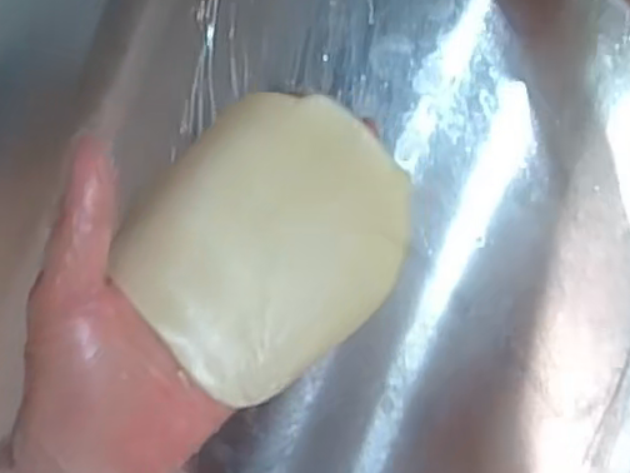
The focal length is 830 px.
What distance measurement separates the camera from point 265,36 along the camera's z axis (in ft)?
1.46

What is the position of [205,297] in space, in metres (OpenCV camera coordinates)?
(-0.038, 0.020, 0.299)

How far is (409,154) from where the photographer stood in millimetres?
454

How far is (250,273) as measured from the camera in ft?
1.00

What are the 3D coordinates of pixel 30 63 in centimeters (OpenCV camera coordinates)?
(-23.5, -14.6, 68.9)

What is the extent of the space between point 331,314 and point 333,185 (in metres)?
0.05

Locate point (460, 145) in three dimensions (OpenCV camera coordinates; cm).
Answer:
(8.2, -5.2, 45.4)

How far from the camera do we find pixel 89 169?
0.910 ft

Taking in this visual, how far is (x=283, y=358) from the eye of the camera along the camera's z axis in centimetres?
31.8

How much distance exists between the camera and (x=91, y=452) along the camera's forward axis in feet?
0.95

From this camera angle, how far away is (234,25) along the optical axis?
443 millimetres

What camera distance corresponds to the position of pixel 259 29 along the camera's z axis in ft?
1.45

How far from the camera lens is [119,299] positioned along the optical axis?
0.29 metres
